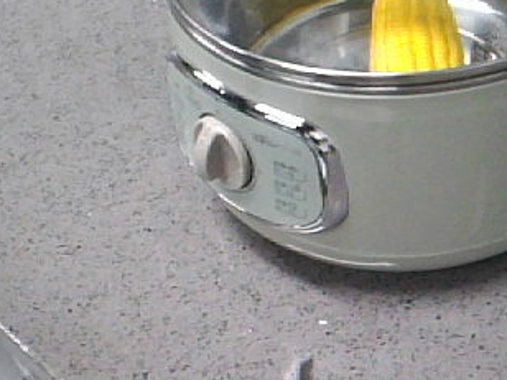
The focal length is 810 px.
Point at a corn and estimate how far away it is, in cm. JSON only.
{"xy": [417, 38], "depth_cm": 41.8}
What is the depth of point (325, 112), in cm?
34.5
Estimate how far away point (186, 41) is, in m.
0.384
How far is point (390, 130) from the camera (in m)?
0.342
